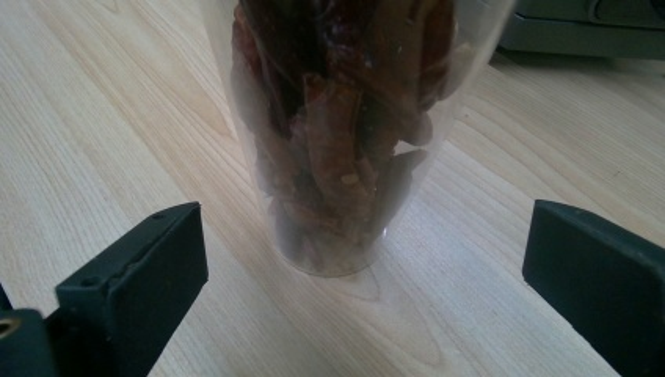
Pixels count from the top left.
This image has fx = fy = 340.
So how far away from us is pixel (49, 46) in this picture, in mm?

220 millimeters

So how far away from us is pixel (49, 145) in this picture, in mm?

184 millimeters

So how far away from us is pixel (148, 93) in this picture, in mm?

205 millimeters

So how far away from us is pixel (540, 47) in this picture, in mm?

208 millimeters

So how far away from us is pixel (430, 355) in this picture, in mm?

143 millimeters

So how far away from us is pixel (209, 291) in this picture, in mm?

151 millimeters

